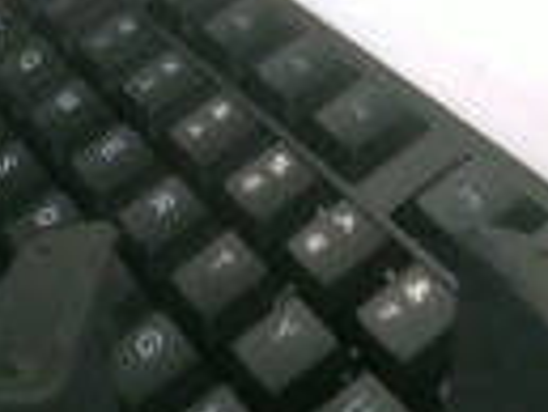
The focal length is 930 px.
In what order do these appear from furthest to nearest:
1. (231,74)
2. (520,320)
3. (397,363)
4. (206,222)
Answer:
(231,74) > (206,222) > (397,363) > (520,320)

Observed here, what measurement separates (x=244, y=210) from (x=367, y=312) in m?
0.03

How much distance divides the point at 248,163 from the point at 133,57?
1.71 inches

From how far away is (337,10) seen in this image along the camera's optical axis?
22.9cm

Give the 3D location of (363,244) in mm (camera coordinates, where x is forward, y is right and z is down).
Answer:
(161, 15, 7)

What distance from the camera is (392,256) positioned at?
161 mm

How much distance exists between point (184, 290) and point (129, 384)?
0.02 meters

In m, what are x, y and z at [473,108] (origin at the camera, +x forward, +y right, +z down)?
(0.204, 0.043, -0.021)

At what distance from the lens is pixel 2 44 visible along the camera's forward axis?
0.21 meters

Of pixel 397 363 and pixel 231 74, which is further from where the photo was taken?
pixel 231 74

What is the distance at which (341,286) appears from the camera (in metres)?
0.16

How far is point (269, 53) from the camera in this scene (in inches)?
7.72

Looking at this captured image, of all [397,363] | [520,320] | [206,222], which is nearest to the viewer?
[520,320]

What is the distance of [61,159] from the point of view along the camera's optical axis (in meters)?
0.19

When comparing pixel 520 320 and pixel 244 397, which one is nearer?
pixel 520 320

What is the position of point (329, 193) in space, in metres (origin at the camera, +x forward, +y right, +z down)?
(0.172, 0.010, -0.002)

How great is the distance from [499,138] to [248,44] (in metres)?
0.06

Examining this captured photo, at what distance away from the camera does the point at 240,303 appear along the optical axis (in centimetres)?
15.9

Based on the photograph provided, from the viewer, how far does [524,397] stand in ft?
0.28

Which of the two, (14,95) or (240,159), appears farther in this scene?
(14,95)

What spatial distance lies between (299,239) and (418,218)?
0.069ft

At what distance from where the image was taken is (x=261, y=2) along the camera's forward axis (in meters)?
0.20
